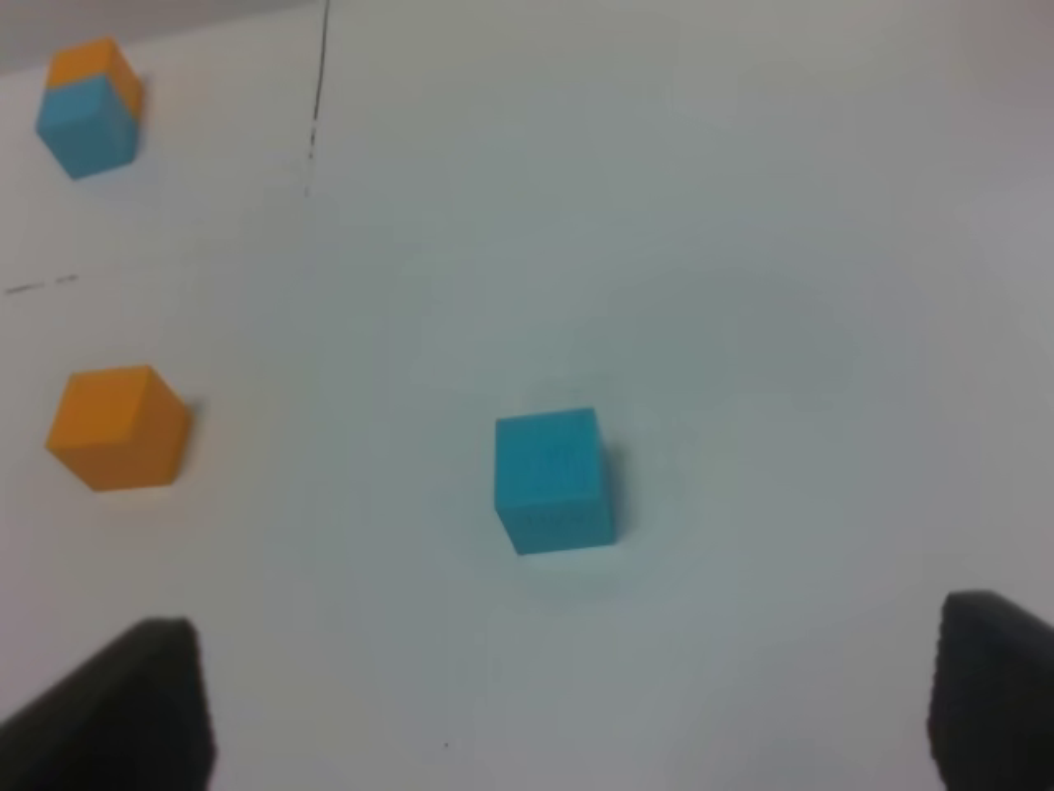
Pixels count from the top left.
Q1. What depth would a depth sensor at the camera report for the loose cyan cube at (555, 478)?
(A) 812 mm (B) 3855 mm (C) 372 mm (D) 1769 mm
A1. (C) 372 mm

Q2. Hey, how wide's the loose cyan cube at (555, 478)?
(A) 100 mm (B) 42 mm (C) 65 mm (D) 153 mm
A2. (B) 42 mm

